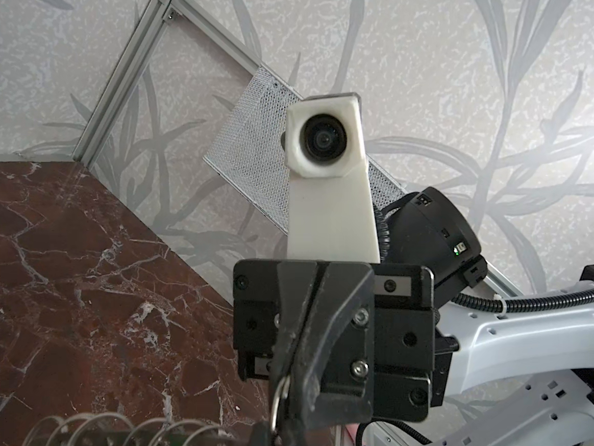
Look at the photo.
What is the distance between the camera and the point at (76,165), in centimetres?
About 67.4 cm.
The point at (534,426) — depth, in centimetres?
About 35.7 cm from the camera.
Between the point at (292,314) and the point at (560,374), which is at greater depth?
the point at (560,374)
